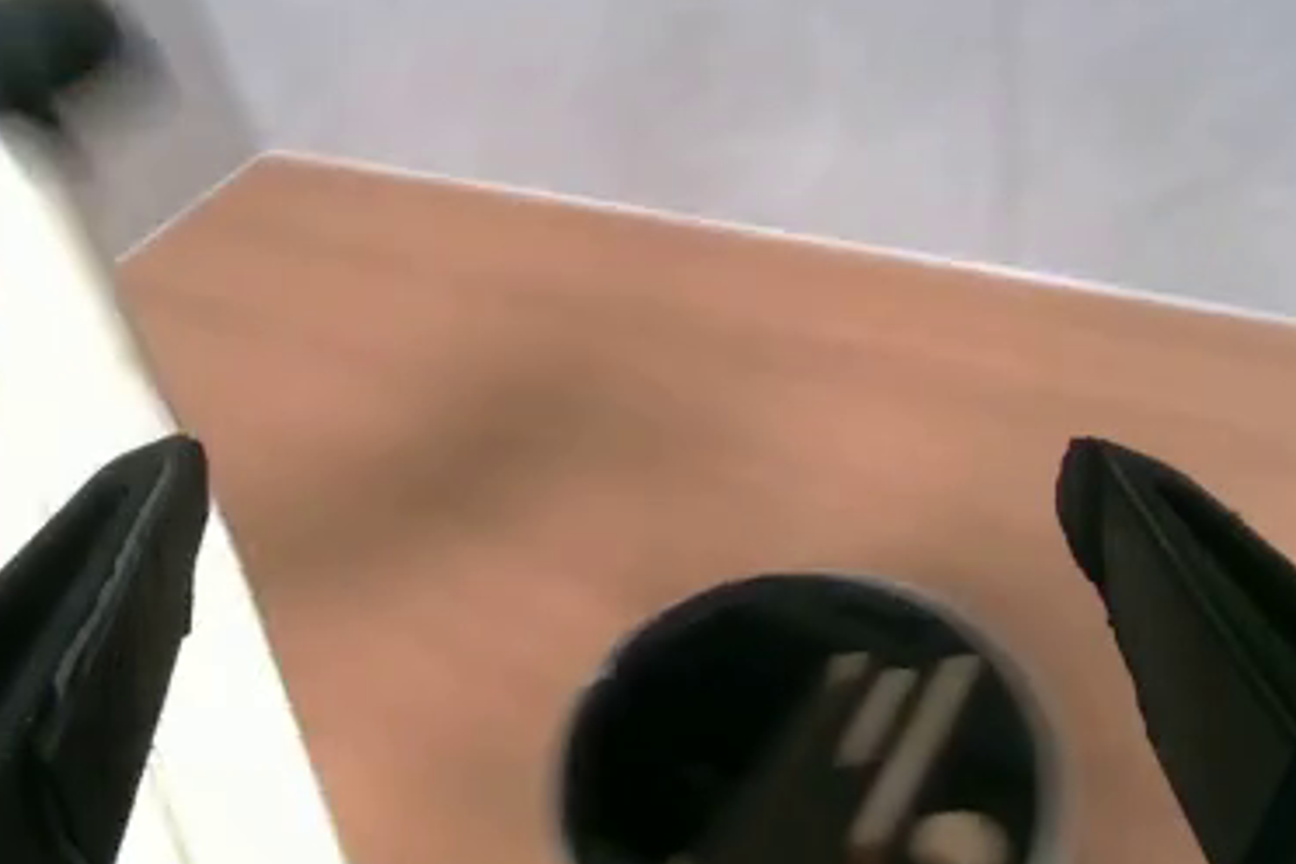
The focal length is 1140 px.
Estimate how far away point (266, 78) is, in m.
1.141
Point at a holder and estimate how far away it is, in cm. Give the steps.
Pixel: (803, 796)
Opposite edges: (562, 837), (1064, 837)
Span in the image = 1064 − 562 = 502 px
Real span ≈ 14.1 cm
Depth = focal length × real span ÷ span in the image = 1140 × 14.1 ÷ 502 = 32.0 cm
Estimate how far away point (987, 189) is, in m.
0.734
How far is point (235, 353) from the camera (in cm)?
100.0
